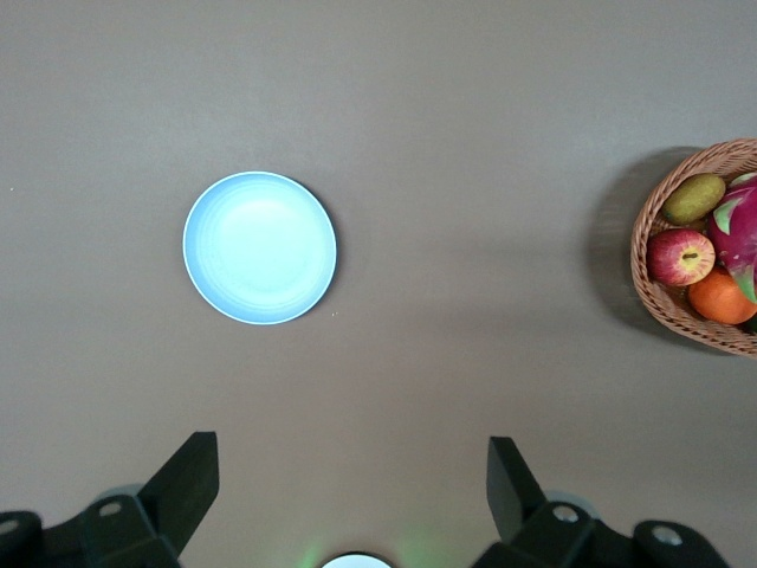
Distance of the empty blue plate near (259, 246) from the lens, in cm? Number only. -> 61
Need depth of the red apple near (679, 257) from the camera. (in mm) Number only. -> 541
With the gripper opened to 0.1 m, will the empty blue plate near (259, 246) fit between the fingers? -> no
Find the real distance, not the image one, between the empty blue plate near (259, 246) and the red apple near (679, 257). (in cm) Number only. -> 52
